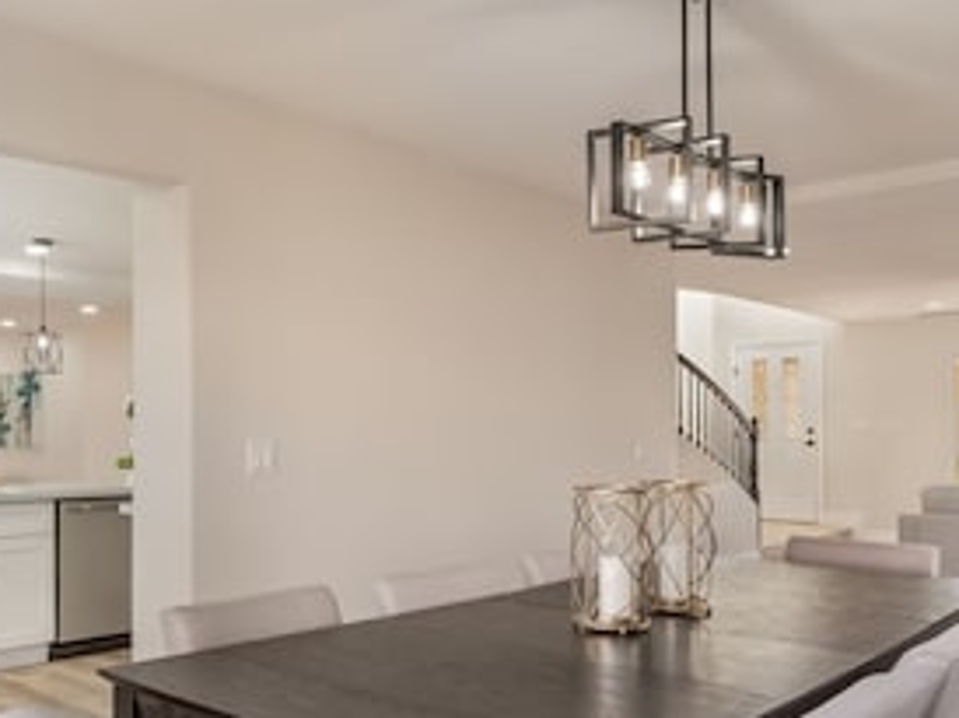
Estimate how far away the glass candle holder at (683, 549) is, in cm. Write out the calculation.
Endpoints: (682, 478), (688, 618)
True span: about 35.2 cm
Span in the image = sqrt((688 - 682)^2 + (618 - 478)^2) = 140 px
Focal length: about 990 px
Distance from the camera = focal length * true span / span in the image = 990 * 35.2 / 140 = 248.9 cm
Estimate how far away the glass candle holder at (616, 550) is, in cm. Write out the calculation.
Endpoints: (612, 483), (612, 634)
True span: about 35.6 cm
Span in the image = 634 - 483 = 151 px
Distance from the camera = focal length * true span / span in the image = 990 * 35.6 / 151 = 233.4 cm
